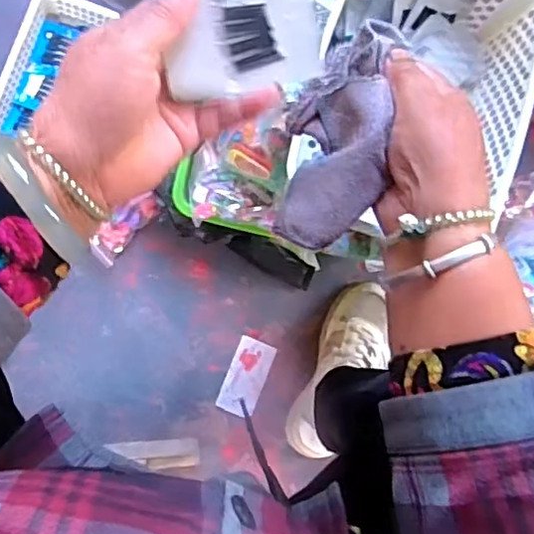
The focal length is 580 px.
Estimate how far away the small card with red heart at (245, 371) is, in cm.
79.6
